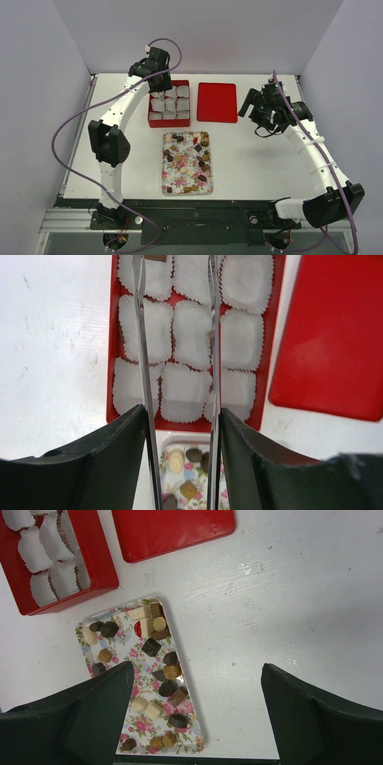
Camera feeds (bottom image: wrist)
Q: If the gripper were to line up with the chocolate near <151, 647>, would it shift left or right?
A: left
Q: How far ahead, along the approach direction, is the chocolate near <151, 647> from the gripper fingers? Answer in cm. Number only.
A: 16.6
